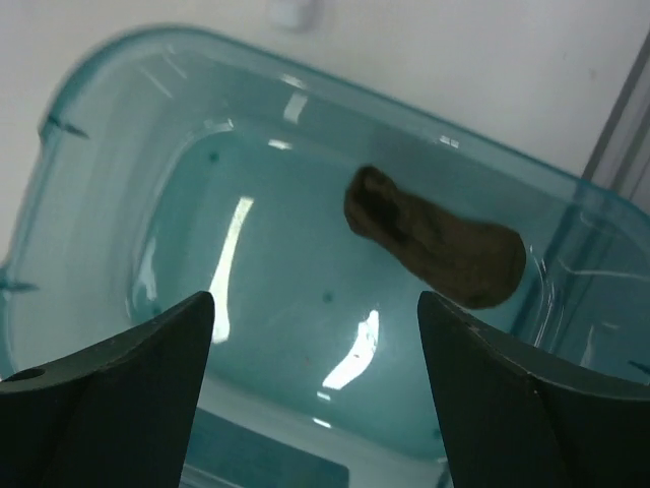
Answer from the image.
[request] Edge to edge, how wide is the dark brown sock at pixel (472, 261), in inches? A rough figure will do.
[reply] 2
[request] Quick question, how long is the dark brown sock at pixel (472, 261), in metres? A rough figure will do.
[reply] 0.12
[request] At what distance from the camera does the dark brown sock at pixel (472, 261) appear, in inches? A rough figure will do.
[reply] 10
